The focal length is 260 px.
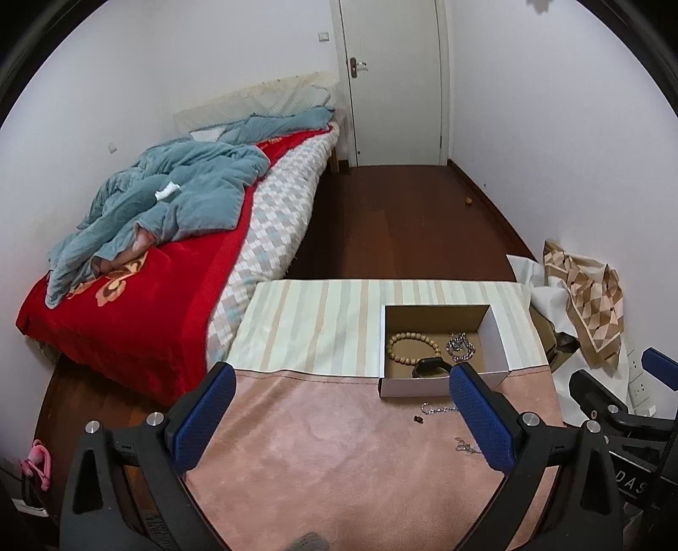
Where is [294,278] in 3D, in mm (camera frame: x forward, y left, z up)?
(1191, 215, 43)

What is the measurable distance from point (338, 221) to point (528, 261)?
3.498ft

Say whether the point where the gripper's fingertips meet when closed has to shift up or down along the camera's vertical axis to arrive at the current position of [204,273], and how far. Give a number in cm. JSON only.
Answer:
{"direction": "up", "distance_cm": 6.5}

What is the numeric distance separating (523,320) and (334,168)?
208.8 cm

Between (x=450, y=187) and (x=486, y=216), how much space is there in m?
0.447

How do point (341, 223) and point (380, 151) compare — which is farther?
point (380, 151)

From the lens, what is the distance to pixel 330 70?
1.523m

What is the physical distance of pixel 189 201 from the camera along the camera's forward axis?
2.037 ft

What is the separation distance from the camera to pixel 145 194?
27.95 inches

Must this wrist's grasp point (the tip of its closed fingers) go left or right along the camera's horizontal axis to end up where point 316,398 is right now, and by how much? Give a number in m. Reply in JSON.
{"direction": "left", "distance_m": 0.036}

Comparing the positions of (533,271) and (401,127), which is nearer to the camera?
(533,271)

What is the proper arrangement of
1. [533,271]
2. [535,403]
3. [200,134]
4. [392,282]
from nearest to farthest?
1. [535,403]
2. [392,282]
3. [533,271]
4. [200,134]

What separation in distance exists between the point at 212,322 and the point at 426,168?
7.376 ft

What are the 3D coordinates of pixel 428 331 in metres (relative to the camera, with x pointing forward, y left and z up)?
(0.408, -0.143, -0.071)

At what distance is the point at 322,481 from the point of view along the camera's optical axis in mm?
265

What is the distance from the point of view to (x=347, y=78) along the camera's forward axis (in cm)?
160.0

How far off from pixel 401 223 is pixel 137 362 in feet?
4.616

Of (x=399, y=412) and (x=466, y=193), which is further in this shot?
(x=466, y=193)

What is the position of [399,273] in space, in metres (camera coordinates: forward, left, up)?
(1.159, -0.266, 0.065)

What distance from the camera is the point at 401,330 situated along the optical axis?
0.411 metres

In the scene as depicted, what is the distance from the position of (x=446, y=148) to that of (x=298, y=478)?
2515 millimetres

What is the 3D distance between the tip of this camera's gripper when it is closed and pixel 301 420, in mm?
257

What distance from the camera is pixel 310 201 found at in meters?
0.845

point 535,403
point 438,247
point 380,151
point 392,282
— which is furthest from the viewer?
point 380,151

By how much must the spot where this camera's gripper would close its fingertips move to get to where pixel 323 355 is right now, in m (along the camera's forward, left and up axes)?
(0.271, 0.027, -0.073)

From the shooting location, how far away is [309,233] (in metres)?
1.453

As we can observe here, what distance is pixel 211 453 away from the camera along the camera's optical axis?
11.33 inches
